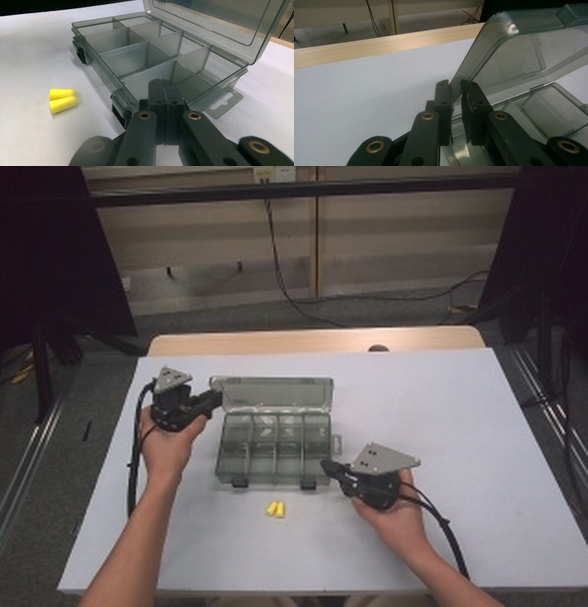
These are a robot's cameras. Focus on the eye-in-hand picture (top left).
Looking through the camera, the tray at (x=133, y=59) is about 0.183 meters away.
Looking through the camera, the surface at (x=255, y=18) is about 0.135 meters away.
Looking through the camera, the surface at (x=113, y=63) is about 0.170 meters away.
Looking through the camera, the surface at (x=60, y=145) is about 0.123 meters away.
